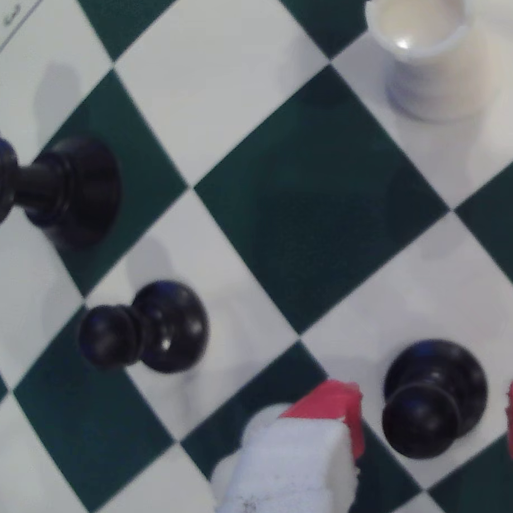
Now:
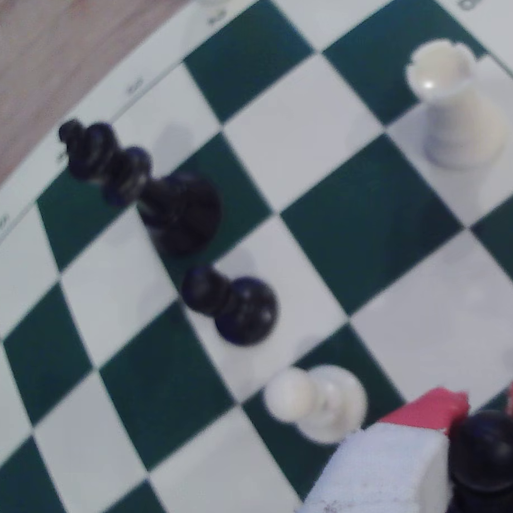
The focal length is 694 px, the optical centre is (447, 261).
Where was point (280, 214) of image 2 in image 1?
[196, 189]
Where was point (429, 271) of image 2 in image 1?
[403, 271]
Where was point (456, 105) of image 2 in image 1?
[439, 62]
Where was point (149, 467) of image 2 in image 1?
[92, 510]
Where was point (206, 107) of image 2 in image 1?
[94, 38]
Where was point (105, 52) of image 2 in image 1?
out of view
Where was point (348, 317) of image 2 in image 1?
[299, 334]
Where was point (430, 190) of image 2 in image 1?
[398, 153]
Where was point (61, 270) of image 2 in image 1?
out of view
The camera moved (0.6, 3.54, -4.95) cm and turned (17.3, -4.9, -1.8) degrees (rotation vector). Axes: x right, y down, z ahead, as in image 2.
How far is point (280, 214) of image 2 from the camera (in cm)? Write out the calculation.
In image 1: (196, 189)
Lens distortion: too large to triangulate
Estimated depth ≈ 17.7 cm
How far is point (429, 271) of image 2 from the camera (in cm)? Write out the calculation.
In image 1: (403, 271)
Lens distortion: small
With the camera's turn undone = (403, 271) rotated by (-17.3, 4.9, 1.8) degrees = (458, 488)
Disparity in y = 488 − 271 = 217 px
Pixels from centre = 488 − 261 = 227 px
Depth = (focal length × move down − pixels from centre × move ahead) ÷ disparity = (694 × 3.54 − 227 × (-4.95)) ÷ 217 = (2456.76 − (-1123.65)) ÷ 217 = 3580.41 ÷ 217 = 16.5 cm
